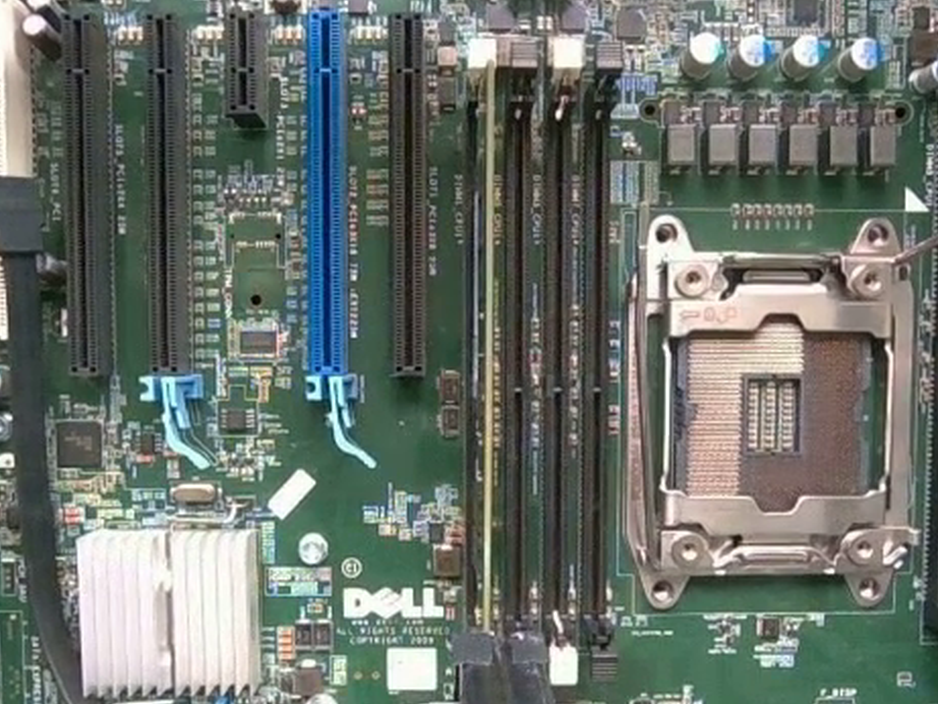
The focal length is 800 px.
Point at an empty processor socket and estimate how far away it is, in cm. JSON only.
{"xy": [784, 405], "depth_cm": 21.4}
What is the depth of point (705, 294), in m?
0.212
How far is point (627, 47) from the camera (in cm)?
21.1
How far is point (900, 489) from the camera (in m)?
0.217
